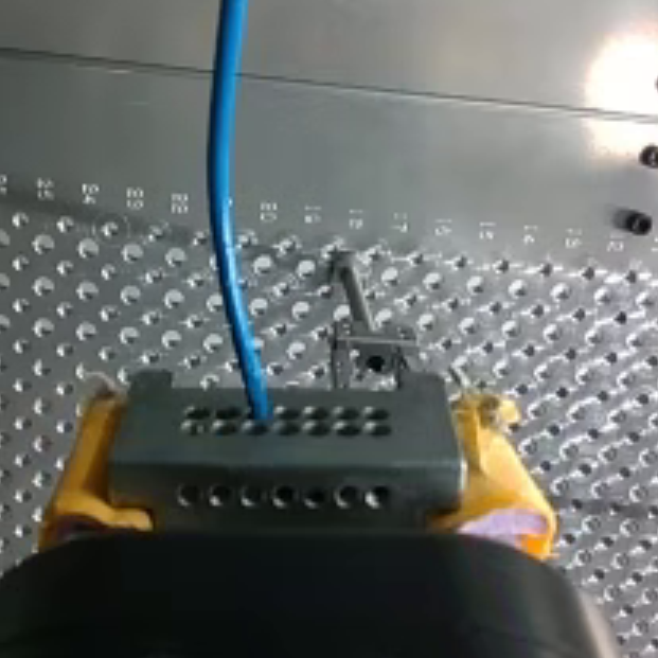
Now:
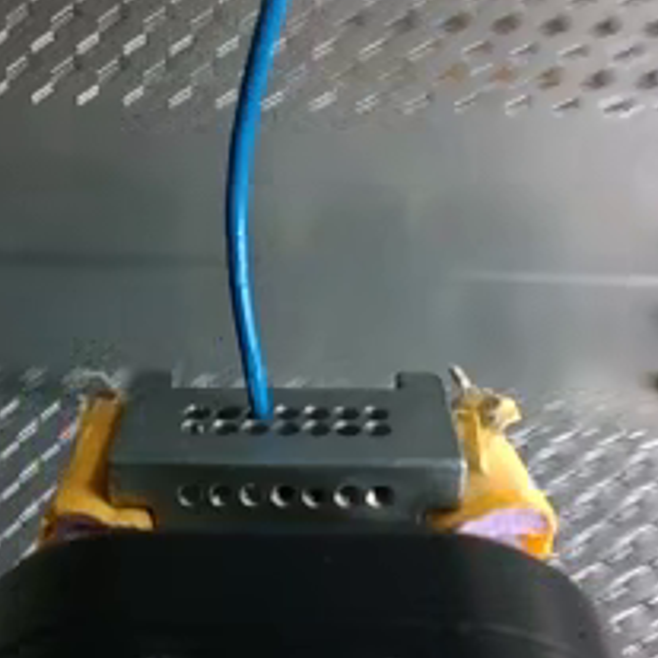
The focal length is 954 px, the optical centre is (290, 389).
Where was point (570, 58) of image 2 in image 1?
out of view
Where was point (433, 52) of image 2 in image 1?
out of view
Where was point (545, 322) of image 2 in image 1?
[526, 153]
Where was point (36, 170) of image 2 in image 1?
out of view
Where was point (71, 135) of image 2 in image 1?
out of view
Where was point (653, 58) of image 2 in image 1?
out of view
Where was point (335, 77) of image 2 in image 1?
out of view
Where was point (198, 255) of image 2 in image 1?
[182, 61]
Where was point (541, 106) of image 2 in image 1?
out of view
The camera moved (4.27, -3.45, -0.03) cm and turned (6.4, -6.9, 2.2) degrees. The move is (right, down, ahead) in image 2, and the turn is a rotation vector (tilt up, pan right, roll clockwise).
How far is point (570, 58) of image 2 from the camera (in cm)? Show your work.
In image 1: out of view, so can't triangulate
Estimated depth ~ 40.7 cm
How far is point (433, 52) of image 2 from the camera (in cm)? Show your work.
In image 1: out of view, so can't triangulate
Estimated depth ~ 41.3 cm
